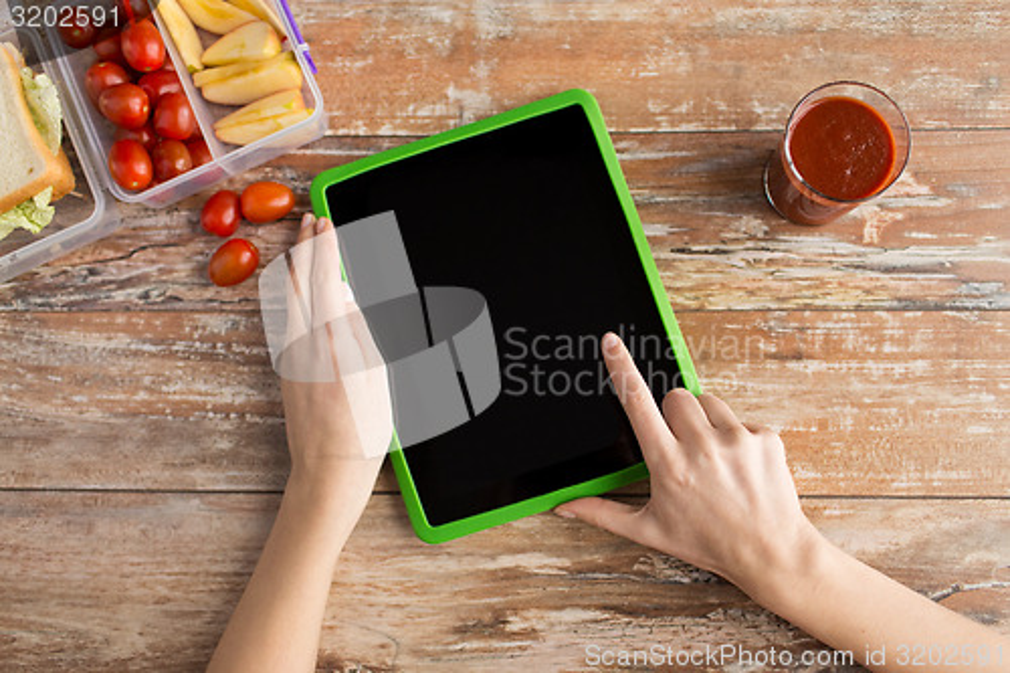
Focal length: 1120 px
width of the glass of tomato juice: 71 millimeters.
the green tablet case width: 220 millimeters.
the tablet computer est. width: 177 millimeters.
